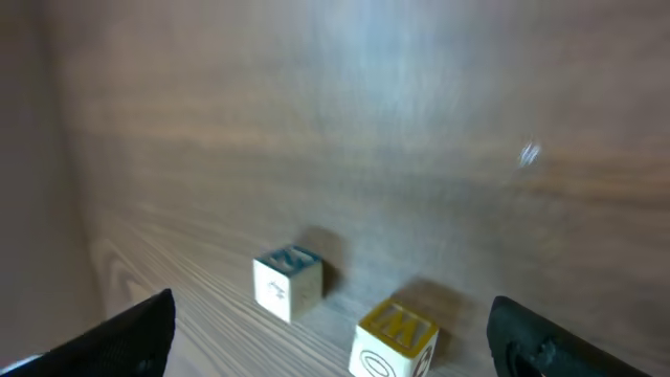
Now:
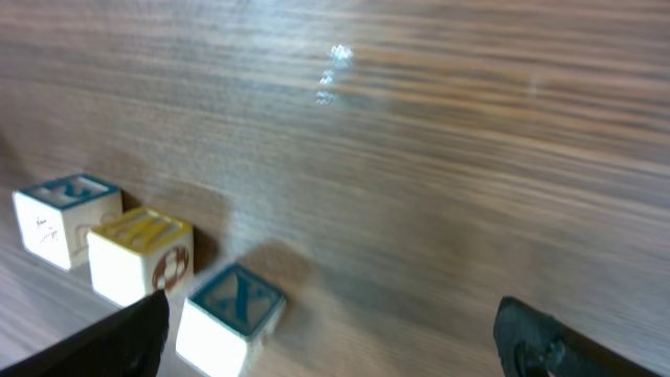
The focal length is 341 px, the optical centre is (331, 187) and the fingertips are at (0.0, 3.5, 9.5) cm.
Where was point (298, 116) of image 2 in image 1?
[487, 204]
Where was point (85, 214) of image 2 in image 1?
[301, 279]
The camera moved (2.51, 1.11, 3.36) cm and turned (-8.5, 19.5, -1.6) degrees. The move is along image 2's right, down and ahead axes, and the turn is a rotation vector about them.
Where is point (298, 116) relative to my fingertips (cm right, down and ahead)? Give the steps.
In image 1: (487, 204)
Lens distortion: small
Without the rotation = (487, 204) rotated by (8.5, -19.5, 1.6) degrees = (362, 156)
Disparity in x = 362 − 298 = 64 px
Pixels from centre = 362 − 331 = 31 px
Depth = (focal length × move right − pixels from centre × move ahead) / disparity = (341 × 2.51 − 31 × 3.36) / 64 = (855.91 − 104.16) / 64 = 751.75 / 64 = 11.7 cm
Right of the camera = (x − centre x) × depth / focal length = (298 − 331) × 11.7 / 341 = -1.1 cm
Down from the camera = (y − centre y) × depth / focal length = (116 − 187) × 11.7 / 341 = -2.4 cm
Offset = (right, down, depth) − fingertips = (-1.1, -2.4, 11.7) − (0.0, 3.5, 9.5) = (-1.1, -5.9, 2.2) cm
Would the fingertips close on that exact spot? no
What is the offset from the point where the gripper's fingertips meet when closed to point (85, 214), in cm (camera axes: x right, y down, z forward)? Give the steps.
In image 1: (301, 279)
Lens distortion: small
Without the rotation = (301, 279) rotated by (8.5, -19.5, 1.6) degrees = (176, 229)
Disparity in x = 176 − 85 = 91 px
Pixels from centre = 176 − 331 = -155 px
Depth = (focal length × move right − pixels from centre × move ahead) / disparity = (341 × 2.51 − (-155) × 3.36) / 91 = (855.91 − (-520.8)) / 91 = 1376.71 / 91 = 15.1 cm
Right of the camera = (x − centre x) × depth / focal length = (85 − 331) × 15.1 / 341 = -10.9 cm
Down from the camera = (y − centre y) × depth / focal length = (214 − 187) × 15.1 / 341 = 1.2 cm
Offset = (right, down, depth) − fingertips = (-10.9, 1.2, 15.1) − (0.0, 3.5, 9.5) = (-10.9, -2.3, 5.6) cm
Would the fingertips close on that exact spot? no
